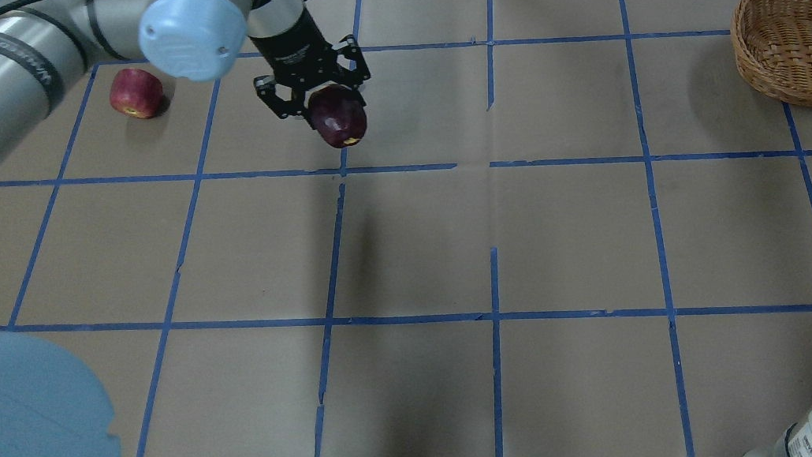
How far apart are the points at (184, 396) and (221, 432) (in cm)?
7.7
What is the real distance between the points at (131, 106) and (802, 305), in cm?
108.7
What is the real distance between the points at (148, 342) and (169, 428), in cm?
12.9
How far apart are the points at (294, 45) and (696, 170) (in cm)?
61.4
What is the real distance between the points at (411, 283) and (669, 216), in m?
0.400
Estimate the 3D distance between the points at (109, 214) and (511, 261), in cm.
64.8
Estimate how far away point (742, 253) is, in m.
0.804
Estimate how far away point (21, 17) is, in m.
0.430
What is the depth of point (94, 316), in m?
0.817
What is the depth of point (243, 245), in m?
0.853
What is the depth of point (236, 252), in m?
0.846
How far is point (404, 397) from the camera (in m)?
0.747
